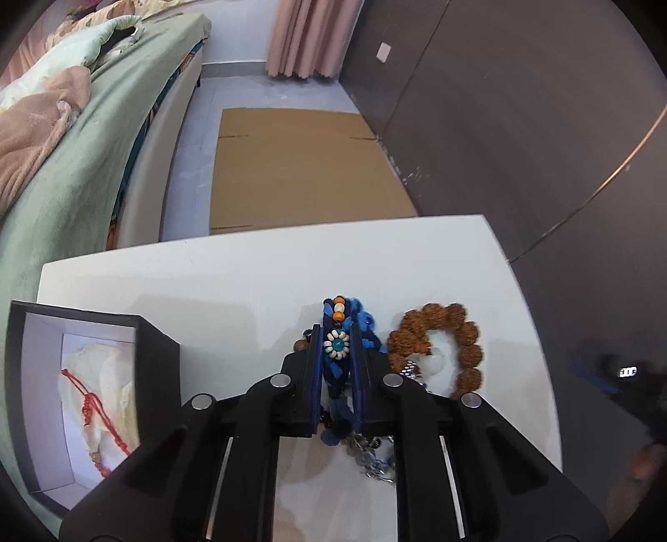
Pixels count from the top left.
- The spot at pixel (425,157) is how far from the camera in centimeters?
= 80.8
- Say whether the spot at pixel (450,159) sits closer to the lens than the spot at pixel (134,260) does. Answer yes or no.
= No
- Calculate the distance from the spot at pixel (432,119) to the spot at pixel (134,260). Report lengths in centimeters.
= 90.6
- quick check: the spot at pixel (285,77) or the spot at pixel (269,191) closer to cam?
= spot at pixel (269,191)
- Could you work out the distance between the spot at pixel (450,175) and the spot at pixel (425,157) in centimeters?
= 14.5
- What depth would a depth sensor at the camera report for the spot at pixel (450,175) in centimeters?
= 71.2
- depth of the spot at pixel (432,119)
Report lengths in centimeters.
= 72.6
